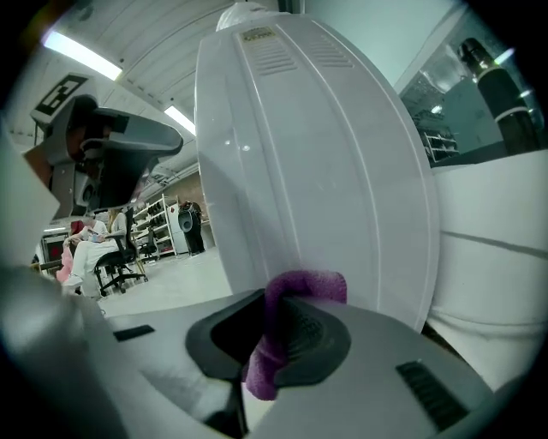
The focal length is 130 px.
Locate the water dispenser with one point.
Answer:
(317,162)

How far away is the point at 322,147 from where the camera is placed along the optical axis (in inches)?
4.24

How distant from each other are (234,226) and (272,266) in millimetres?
53

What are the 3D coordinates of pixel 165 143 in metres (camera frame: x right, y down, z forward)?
(-0.112, -0.082, 0.098)

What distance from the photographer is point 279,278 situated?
0.324 feet

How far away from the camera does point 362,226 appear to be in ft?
0.358

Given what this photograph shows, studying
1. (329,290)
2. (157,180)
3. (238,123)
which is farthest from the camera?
(157,180)

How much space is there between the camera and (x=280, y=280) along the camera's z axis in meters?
0.097

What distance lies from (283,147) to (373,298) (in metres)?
0.200

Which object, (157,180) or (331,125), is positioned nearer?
(331,125)

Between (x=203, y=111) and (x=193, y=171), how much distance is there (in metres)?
4.342

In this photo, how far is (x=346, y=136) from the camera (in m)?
0.104

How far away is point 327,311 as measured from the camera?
6.3 centimetres

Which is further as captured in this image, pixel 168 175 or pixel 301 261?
pixel 168 175

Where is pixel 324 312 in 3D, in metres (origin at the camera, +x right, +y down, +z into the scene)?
(0.028, 0.049, 0.061)

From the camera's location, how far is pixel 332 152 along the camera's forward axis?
0.107 meters

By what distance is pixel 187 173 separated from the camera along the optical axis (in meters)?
3.475

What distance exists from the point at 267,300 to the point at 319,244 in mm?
66
